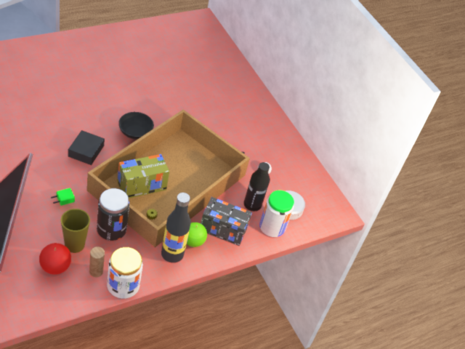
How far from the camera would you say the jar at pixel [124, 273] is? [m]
1.75 m
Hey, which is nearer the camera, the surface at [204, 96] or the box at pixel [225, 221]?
The box at pixel [225, 221]
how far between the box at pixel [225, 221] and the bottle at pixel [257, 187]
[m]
0.14 m
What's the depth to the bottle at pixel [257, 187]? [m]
2.02 m
